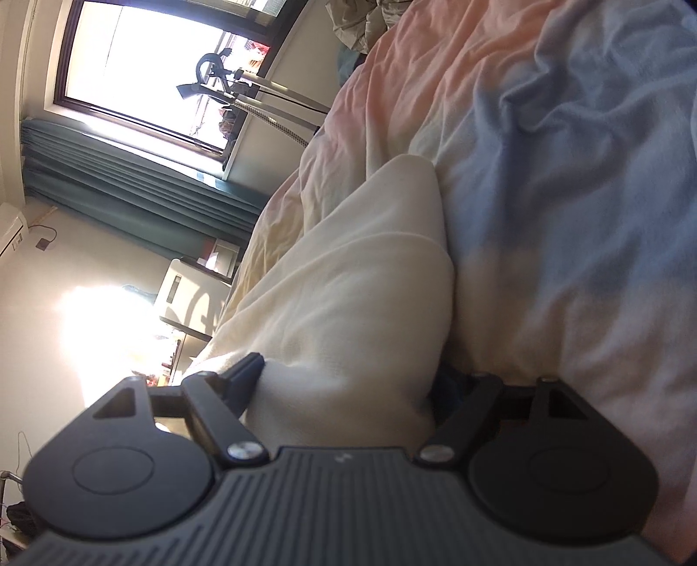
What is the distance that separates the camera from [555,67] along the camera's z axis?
121 mm

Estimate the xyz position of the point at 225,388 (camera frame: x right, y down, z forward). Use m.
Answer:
(-0.038, 0.035, 0.098)

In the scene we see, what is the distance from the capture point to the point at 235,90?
104.7 centimetres

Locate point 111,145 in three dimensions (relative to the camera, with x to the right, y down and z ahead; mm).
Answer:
(-1295, -765, 1375)

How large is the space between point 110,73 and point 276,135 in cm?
120.0

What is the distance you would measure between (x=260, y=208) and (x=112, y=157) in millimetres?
969

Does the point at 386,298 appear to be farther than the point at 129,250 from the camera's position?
No

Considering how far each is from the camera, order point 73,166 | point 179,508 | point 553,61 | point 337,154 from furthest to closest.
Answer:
point 73,166
point 337,154
point 553,61
point 179,508

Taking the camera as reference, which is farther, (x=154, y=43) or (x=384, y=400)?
(x=154, y=43)

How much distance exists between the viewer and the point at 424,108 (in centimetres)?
24.2

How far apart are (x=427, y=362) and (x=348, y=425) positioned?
3.3 cm

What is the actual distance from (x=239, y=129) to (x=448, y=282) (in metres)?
1.76

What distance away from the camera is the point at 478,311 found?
0.12 metres

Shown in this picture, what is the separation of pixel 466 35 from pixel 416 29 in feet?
0.33

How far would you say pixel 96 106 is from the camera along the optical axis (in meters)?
1.40

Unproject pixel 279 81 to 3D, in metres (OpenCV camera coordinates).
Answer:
(-0.296, -0.950, 1.318)

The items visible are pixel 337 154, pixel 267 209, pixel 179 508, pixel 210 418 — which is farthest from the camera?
pixel 267 209

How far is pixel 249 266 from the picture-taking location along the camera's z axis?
19.55 inches

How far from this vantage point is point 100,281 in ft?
5.27

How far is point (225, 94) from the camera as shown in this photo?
3.460ft

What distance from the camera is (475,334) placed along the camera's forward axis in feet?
0.40

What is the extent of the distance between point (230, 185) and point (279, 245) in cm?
146.0
